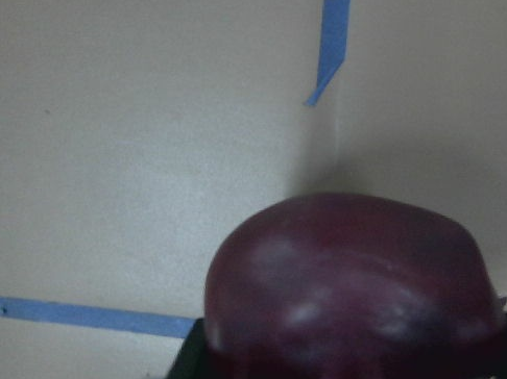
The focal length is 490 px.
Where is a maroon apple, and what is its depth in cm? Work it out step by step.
Position in the image: (345, 298)
Opposite edges: (206, 299), (498, 299)
Size in pixels = 498 - 206 = 292 px
True size ≈ 8.6 cm
Depth = focal length · true size / size in pixels = 490 · 8.6 / 292 = 14.4 cm
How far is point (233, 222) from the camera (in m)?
0.20
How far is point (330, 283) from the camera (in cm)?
13.4
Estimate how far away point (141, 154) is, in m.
0.20
